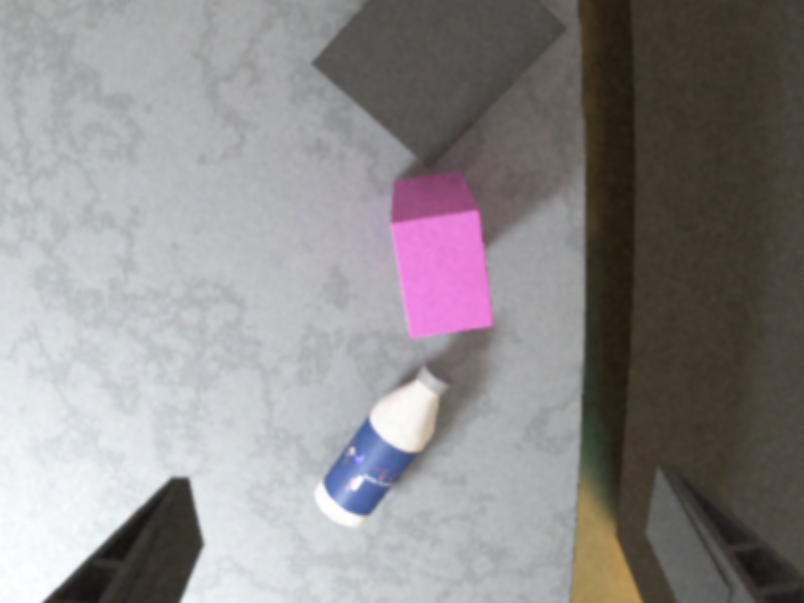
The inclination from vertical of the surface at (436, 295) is 90 degrees.
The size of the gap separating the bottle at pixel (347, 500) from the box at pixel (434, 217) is 8 cm.
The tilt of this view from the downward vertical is 20 degrees.
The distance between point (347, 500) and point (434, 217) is 32 cm.
